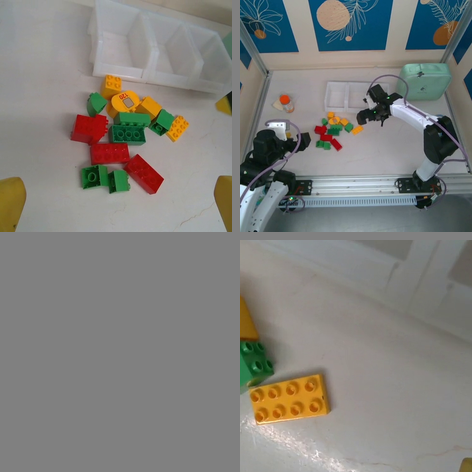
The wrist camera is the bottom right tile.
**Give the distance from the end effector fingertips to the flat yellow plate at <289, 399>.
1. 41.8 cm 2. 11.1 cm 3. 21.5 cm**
2

